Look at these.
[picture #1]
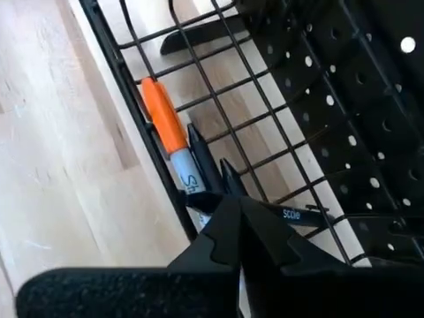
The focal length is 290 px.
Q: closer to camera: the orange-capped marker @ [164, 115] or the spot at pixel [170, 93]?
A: the orange-capped marker @ [164, 115]
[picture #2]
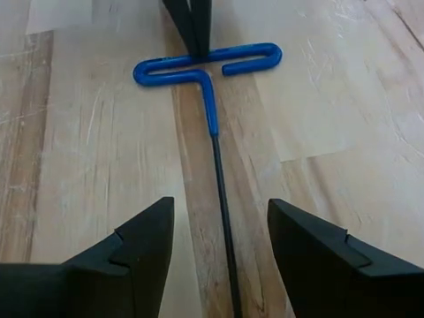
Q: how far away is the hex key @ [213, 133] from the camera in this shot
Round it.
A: 5in
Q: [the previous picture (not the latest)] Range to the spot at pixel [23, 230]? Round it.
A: 7in
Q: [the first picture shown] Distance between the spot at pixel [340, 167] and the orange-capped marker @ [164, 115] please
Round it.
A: 4in
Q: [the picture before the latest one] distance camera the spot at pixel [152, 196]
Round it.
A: 7in
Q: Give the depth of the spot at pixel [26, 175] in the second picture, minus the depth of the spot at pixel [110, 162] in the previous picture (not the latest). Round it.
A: -2in
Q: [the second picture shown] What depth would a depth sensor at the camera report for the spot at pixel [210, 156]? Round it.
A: 5in
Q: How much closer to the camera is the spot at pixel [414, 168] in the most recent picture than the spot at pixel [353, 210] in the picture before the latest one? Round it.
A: 2in
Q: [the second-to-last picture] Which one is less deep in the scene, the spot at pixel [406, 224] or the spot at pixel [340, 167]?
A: the spot at pixel [406, 224]
